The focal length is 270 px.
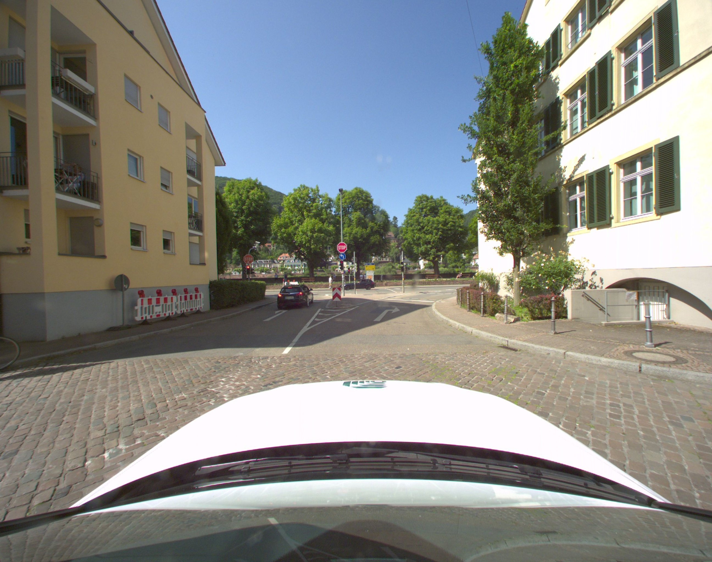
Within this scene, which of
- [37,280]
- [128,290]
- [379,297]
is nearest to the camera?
[37,280]

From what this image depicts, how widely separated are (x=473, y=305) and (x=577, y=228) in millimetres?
4613

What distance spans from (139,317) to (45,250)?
3.33m

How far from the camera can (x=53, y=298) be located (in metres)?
7.60

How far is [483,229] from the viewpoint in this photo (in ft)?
37.9

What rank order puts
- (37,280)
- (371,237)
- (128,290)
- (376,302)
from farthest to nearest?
(371,237) > (376,302) > (128,290) > (37,280)

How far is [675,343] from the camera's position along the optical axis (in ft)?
17.2

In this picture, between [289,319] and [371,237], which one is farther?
[371,237]

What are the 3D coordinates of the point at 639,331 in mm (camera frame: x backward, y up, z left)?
(-6330, -1233, -6628)

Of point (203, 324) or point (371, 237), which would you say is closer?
point (203, 324)

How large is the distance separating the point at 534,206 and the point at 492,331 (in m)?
5.65

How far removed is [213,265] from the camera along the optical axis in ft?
59.3

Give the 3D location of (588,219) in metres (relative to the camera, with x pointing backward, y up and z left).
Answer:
(-9.18, 2.04, -7.83)

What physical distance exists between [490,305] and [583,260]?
3392 mm

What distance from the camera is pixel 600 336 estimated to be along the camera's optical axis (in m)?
5.99

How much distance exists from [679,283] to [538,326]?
3.41 m

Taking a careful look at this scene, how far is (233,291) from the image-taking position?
16.3 m

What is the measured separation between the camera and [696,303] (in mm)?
6777

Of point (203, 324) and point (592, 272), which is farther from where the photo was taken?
point (203, 324)

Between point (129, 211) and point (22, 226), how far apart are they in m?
2.71

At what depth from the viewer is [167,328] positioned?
9.53 meters

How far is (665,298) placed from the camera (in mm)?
7367

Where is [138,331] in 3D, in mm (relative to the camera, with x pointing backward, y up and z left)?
(-8788, -1694, 7342)
